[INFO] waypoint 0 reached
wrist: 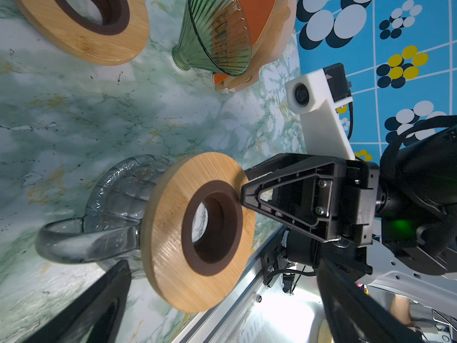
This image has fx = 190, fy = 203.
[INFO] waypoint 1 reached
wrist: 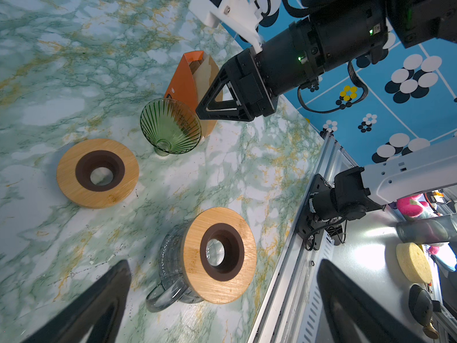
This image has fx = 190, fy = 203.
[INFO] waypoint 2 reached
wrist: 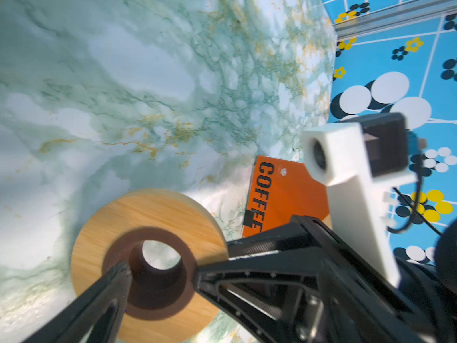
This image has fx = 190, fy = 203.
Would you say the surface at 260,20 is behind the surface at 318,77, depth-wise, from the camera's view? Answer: No
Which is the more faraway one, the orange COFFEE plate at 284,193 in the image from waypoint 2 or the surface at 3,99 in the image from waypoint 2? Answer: orange COFFEE plate at 284,193 in the image from waypoint 2
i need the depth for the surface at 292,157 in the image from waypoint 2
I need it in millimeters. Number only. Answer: 392
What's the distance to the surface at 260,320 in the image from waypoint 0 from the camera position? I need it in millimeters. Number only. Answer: 371
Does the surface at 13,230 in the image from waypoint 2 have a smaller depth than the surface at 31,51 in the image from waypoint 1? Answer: Yes
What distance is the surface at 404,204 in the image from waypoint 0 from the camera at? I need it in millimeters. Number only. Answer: 197
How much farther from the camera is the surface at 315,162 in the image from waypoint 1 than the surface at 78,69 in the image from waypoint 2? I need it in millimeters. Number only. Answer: 483
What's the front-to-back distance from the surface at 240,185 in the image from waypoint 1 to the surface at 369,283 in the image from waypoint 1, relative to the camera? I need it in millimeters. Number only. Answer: 91
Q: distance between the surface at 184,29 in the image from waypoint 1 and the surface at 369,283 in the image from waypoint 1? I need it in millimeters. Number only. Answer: 797
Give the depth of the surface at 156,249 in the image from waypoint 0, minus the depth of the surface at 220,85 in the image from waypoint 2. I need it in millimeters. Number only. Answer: -103
